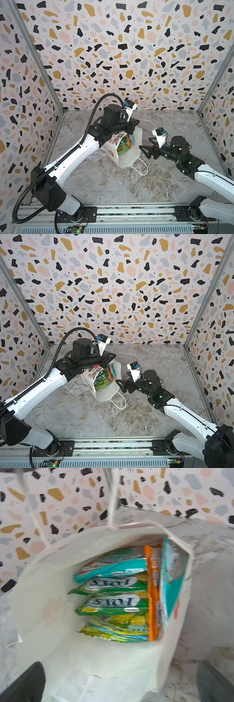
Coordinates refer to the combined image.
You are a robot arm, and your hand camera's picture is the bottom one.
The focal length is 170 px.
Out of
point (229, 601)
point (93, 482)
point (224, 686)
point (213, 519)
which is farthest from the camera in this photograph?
point (93, 482)

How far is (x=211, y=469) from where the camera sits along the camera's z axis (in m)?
0.447

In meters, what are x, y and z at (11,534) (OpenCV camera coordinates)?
(-0.380, -0.173, 0.616)

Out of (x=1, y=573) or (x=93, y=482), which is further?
(x=93, y=482)

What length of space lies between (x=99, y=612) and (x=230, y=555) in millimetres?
348

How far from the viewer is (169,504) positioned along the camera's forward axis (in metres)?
0.618

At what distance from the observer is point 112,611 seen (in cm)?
29.9

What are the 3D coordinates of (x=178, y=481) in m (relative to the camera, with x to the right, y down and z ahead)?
(0.203, -0.319, 0.539)

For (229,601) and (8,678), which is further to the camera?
(8,678)

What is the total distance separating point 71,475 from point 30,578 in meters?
0.616

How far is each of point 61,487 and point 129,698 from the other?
0.703 metres

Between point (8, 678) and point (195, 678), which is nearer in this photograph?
point (195, 678)

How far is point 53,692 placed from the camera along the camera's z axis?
227 mm

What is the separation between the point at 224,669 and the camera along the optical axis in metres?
0.276

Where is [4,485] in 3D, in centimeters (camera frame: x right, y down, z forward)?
(-36.8, -30.4, 54.9)

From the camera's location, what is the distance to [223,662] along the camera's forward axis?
0.282 m

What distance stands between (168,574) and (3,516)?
61.5 centimetres

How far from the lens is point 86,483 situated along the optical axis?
27.86 inches

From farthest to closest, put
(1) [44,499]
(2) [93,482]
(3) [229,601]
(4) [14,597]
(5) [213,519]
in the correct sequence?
(2) [93,482]
(1) [44,499]
(5) [213,519]
(3) [229,601]
(4) [14,597]

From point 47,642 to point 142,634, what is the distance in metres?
0.143

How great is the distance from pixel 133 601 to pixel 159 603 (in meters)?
0.045

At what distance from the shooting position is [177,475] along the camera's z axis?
0.524 metres

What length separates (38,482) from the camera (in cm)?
60.2
